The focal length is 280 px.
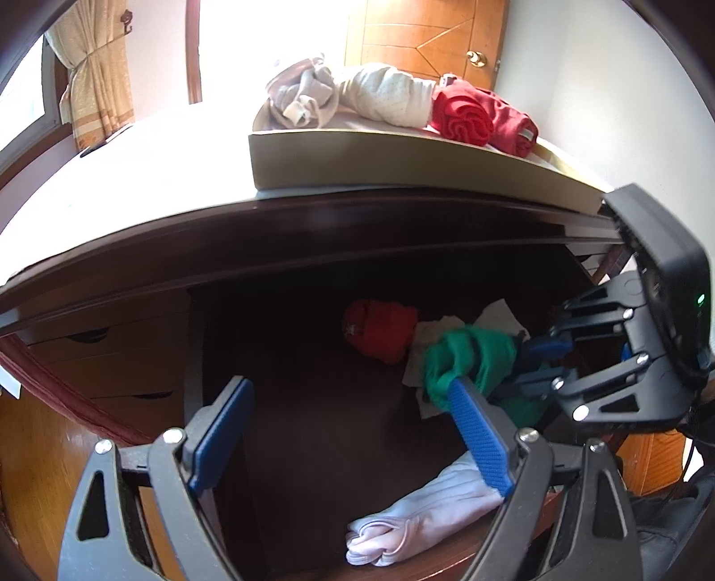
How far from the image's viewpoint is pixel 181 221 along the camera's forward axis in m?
0.116

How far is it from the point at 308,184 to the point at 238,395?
11.2 centimetres

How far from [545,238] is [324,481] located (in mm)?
297

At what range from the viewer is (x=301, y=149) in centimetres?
12.1

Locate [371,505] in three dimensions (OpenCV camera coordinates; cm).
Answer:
(1.6, 15.1, 16.7)

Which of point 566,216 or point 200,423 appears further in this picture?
point 566,216

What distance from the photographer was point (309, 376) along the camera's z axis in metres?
0.233

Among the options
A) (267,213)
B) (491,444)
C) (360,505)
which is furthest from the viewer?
(360,505)

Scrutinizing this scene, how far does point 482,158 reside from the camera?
138 millimetres

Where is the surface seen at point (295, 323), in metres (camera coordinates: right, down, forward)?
(-0.054, 0.017, 0.266)

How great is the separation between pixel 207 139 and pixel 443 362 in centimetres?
28.3

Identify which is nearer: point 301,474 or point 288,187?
point 288,187

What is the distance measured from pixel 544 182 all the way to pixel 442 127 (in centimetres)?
12.5

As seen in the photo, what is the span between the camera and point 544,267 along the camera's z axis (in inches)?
11.91

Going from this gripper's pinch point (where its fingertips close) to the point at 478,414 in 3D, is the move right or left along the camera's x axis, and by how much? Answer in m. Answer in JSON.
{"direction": "right", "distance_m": 0.049}

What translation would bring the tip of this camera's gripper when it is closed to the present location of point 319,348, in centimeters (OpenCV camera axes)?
(-2.8, 0.4, 12.1)

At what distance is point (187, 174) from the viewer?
0.484 feet

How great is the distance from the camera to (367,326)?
23.9cm

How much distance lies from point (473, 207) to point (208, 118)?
14.17 inches

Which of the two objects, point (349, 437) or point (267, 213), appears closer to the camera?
point (267, 213)

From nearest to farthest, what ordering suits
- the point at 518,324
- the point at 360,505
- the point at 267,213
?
the point at 267,213 → the point at 360,505 → the point at 518,324

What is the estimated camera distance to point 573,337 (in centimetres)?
15.1

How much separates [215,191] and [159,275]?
61mm

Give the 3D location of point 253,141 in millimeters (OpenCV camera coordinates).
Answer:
(-48, -82, 111)

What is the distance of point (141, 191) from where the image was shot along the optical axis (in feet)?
0.437

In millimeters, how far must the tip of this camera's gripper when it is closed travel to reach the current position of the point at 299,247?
80

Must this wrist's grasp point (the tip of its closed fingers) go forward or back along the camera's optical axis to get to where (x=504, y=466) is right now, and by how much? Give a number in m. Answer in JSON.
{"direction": "back", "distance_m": 0.066}
